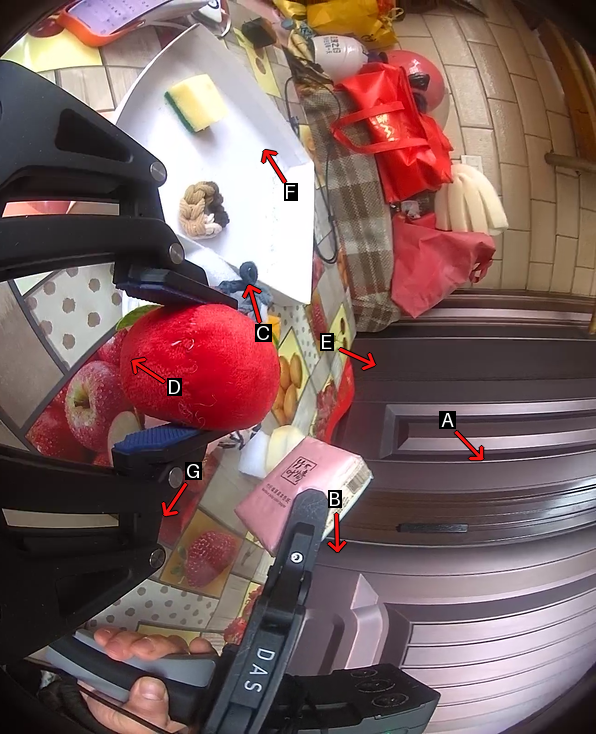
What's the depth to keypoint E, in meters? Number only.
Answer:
0.933
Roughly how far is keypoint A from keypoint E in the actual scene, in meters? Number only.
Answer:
0.474
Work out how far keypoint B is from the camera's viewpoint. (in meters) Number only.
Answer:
0.549
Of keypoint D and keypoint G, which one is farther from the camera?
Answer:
keypoint G
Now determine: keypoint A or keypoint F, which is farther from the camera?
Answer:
keypoint A
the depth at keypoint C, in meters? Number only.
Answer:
0.188
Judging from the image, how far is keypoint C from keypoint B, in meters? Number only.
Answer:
0.621
